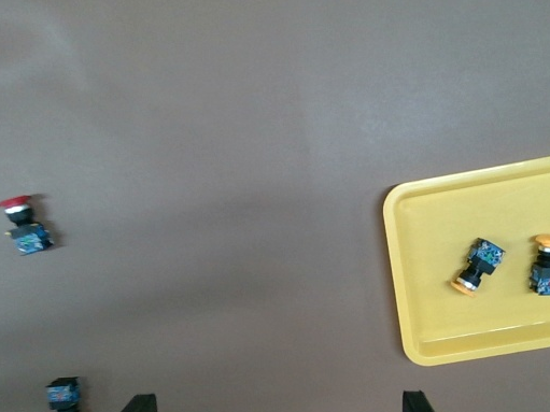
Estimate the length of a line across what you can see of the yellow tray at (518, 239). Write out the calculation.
True size: about 26.1 cm
Edge pixels: (506, 166), (536, 347)
Apparent size = sqrt((536 - 506)^2 + (347 - 166)^2) = 183 px
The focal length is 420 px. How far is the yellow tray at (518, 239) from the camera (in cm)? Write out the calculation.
Distance = focal length * true size / apparent size = 420 * 26.1 / 183 = 59.9 cm
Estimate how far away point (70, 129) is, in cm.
56.6
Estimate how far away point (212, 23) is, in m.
0.535
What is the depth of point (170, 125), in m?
0.562
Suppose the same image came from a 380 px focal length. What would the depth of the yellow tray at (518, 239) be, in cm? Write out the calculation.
Distance = focal length * true size / apparent size = 380 * 26.1 / 183 = 54.2 cm
